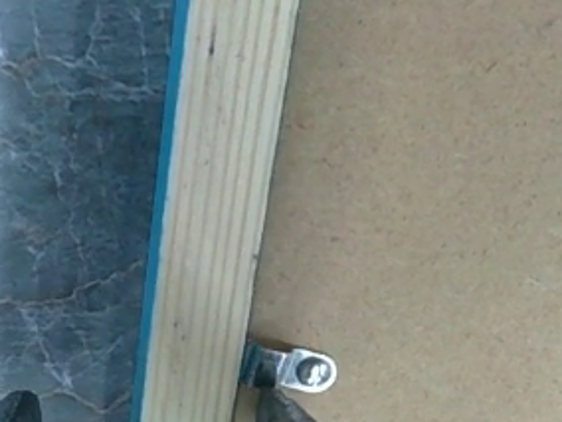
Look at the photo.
Which of pixel column 121, row 54 and pixel column 509, row 232 is at the greater distance from the camera? pixel column 509, row 232
Report the depth value at pixel column 214, row 411. Use cm. Round it. 15
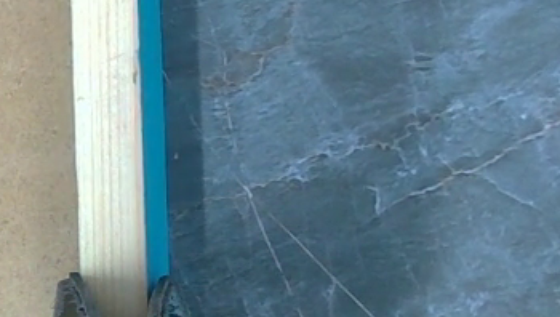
Report the depth value at pixel column 68, row 77. Use cm. Round it. 16
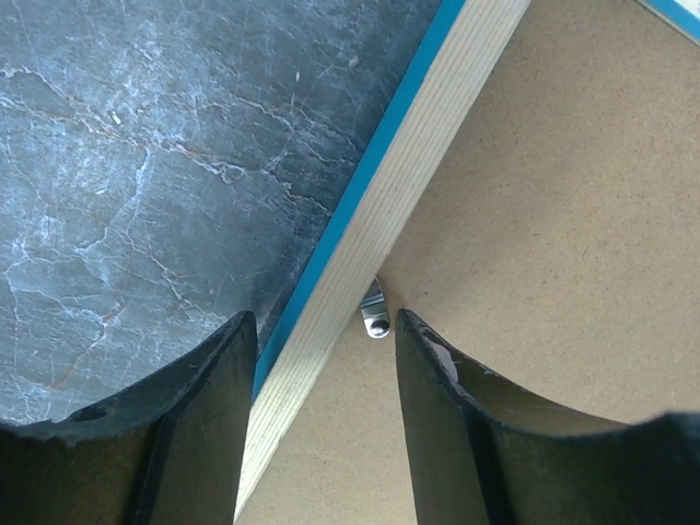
Report the depth value at pixel column 340, row 89. Use cm. Round it. 13
